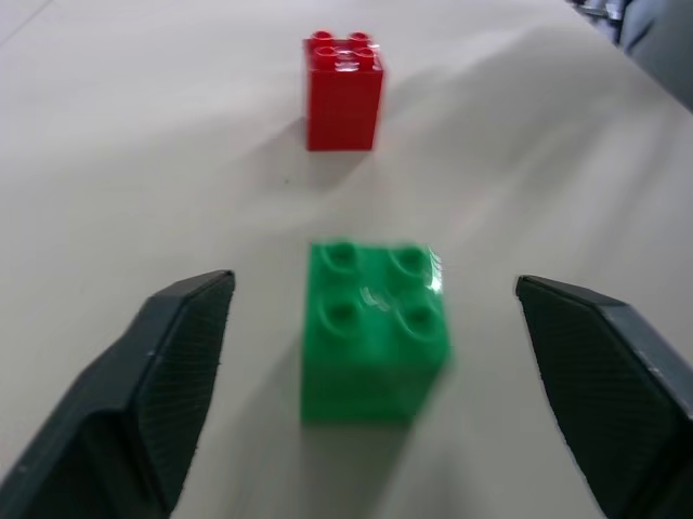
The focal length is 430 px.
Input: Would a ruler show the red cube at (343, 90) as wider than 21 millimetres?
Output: yes
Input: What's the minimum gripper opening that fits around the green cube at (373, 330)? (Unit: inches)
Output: approx. 1.2 inches
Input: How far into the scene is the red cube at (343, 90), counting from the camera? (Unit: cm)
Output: approx. 17.7 centimetres
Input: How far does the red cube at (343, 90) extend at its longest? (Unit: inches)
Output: approx. 1.9 inches
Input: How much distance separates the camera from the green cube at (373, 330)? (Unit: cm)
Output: approx. 9.2 centimetres
